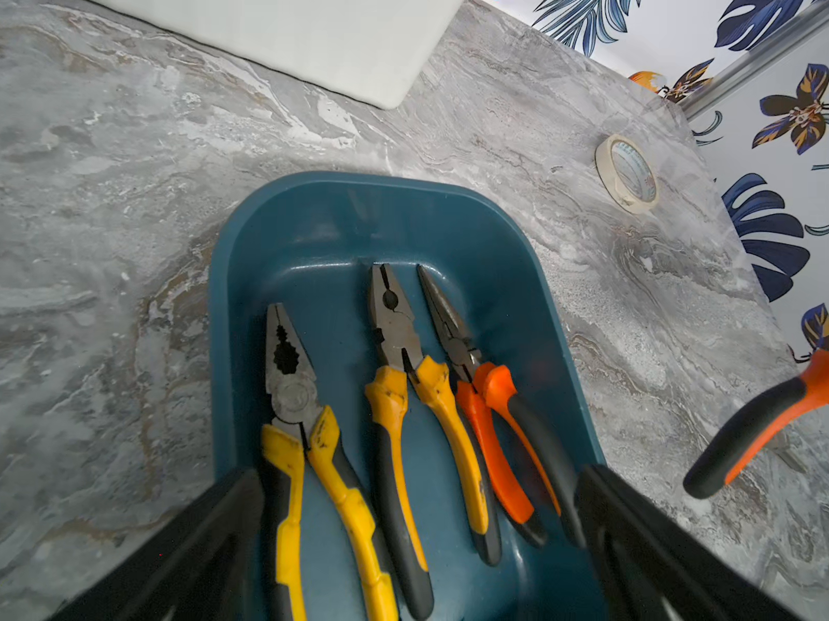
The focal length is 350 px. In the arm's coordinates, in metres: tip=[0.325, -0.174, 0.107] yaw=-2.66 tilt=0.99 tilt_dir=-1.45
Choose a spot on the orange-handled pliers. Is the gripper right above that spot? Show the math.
Orange-handled pliers: pixel (487, 389)
Where the gripper would land: (338, 477)
Offset right in the picture ≈ 0.073 m
Offset up in the picture ≈ 0.040 m
Picture right, in the arm's axes = (cos(yaw), sin(yaw)) = (cos(-2.66), sin(-2.66)) = (-0.886, -0.463)
Picture up, in the arm's axes = (-sin(yaw), cos(yaw)) = (0.463, -0.886)
Move = offset right × picture right + offset up × picture up = 0.073 × (-0.886, -0.463) + 0.040 × (0.463, -0.886) = (-0.046, -0.069) m
New position = tip + move = (0.325, -0.174) + (-0.046, -0.069) = (0.279, -0.243) m
Distance to move = √((-0.046)² + (-0.069)²) = 0.083 m
Lined up (within 0.02 m)? 0.083 ≥ 0.02, so no
